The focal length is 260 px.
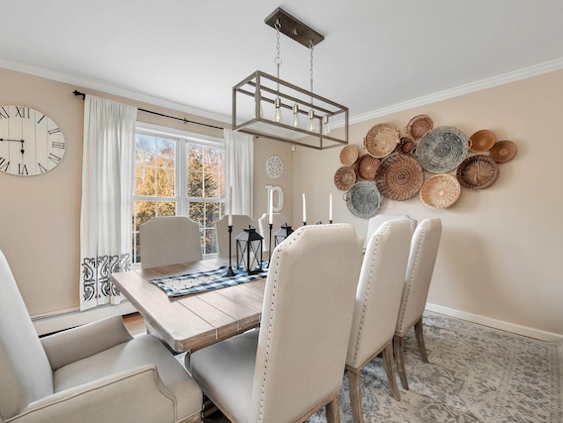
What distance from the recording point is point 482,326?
274cm

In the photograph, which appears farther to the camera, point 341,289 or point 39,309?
point 39,309

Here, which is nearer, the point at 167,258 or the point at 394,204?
the point at 167,258

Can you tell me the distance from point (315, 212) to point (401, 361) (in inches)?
107

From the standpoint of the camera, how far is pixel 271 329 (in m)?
0.81

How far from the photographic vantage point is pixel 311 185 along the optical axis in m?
4.34

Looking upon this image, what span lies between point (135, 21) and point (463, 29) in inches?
90.8

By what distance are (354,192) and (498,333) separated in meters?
2.08

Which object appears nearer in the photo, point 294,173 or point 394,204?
point 394,204

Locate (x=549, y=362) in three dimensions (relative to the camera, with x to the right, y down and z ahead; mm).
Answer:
(2055, 1156, 2104)

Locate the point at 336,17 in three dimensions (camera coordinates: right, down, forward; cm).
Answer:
(37, -130, 177)

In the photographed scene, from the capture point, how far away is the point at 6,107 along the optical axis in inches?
86.2

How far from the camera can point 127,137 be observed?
2802 mm

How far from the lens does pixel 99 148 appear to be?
2.62 meters

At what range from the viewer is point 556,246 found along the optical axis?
241 cm

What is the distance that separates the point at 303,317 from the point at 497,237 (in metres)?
2.77

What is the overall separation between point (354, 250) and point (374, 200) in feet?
8.89

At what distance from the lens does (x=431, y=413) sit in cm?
156

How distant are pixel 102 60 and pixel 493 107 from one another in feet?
12.2

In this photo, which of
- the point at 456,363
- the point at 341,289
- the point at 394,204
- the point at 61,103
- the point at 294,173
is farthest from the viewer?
the point at 294,173

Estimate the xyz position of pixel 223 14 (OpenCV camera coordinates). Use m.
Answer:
(-0.39, -1.31, 1.72)

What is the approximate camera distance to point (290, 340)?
0.85 metres

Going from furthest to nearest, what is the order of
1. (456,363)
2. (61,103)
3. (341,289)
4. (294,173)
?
(294,173)
(61,103)
(456,363)
(341,289)
